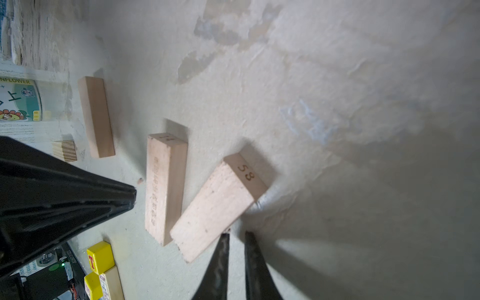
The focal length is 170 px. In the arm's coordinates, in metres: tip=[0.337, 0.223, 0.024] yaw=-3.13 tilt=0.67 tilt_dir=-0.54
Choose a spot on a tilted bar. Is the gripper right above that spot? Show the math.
Tilted bar: at (218, 205)
Spot straight below the gripper: (242, 237)
Gap right in the image ≈ -0.005 m
Gap up in the image ≈ 0.023 m
Image right, in the arm's axes = (cos(yaw), sin(yaw)) = (cos(-3.13), sin(-3.13)) = (-1.000, -0.012)
Image up, in the arm's axes = (-sin(yaw), cos(yaw)) = (0.012, -1.000)
Move = gap right × image right + gap up × image up = -0.005 × (-1.000, -0.012) + 0.023 × (0.012, -1.000) = (0.005, -0.023) m
Goal = tip + move = (0.337, 0.223) + (0.005, -0.023) = (0.342, 0.200) m
Distance to move = √(0.005² + (-0.023)²) = 0.024 m
Lined up (within 0.02 m)? 0.024 ≥ 0.02, so no
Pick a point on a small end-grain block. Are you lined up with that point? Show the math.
Small end-grain block: at (65, 151)
Spot straight below the gripper: (242, 237)
Gap right in the image ≈ -0.302 m
Gap up in the image ≈ 0.024 m
Image right, in the arm's axes = (cos(yaw), sin(yaw)) = (cos(-3.13), sin(-3.13)) = (-1.000, -0.012)
Image up, in the arm's axes = (-sin(yaw), cos(yaw)) = (0.012, -1.000)
Move = gap right × image right + gap up × image up = -0.302 × (-1.000, -0.012) + 0.024 × (0.012, -1.000) = (0.302, -0.020) m
Goal = tip + move = (0.337, 0.223) + (0.302, -0.020) = (0.639, 0.203) m
Distance to move = √(0.302² + (-0.020)²) = 0.303 m
Lined up (within 0.02 m)? 0.303 ≥ 0.02, so no
